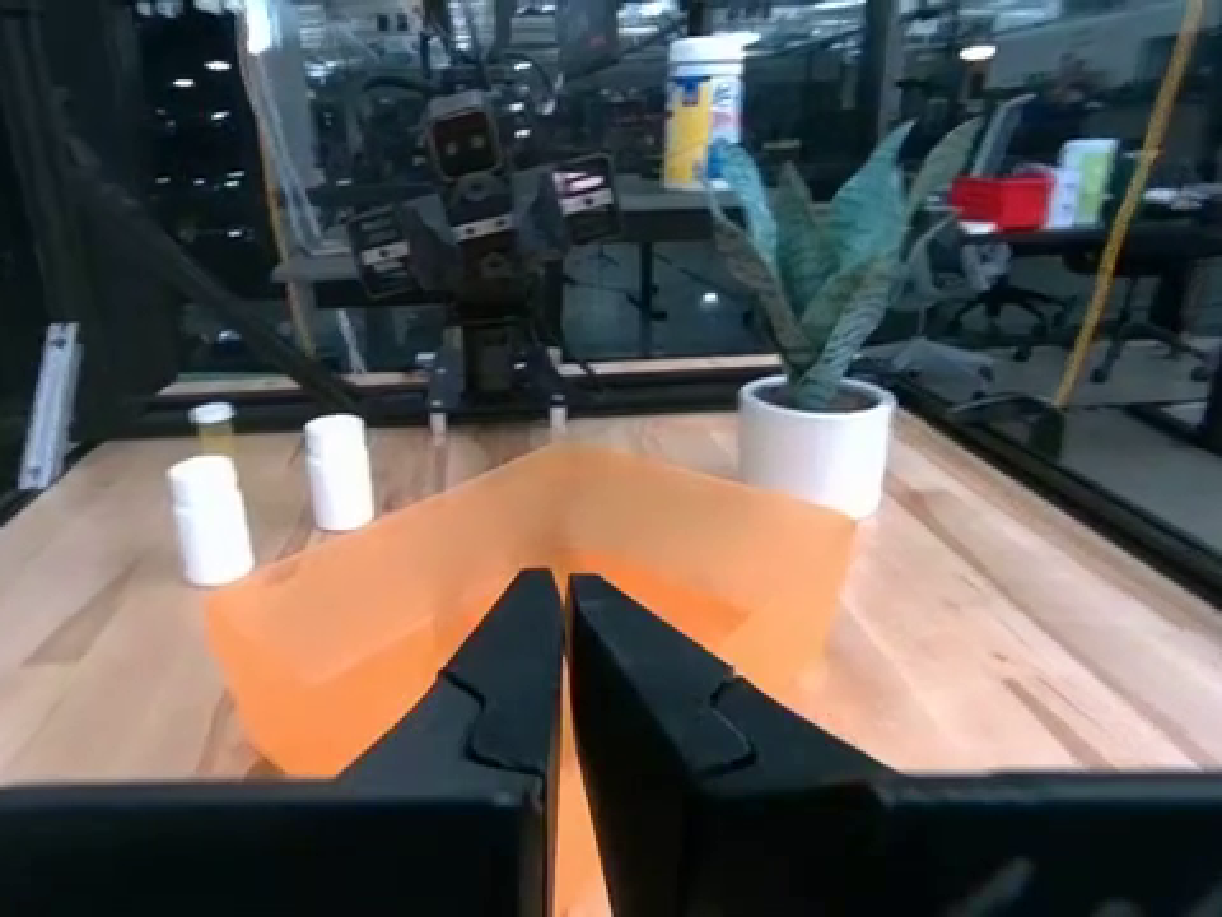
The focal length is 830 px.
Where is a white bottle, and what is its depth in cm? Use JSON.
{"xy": [334, 434], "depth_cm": 53.2}
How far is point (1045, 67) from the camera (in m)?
3.062
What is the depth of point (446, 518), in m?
0.432
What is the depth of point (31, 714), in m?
0.380
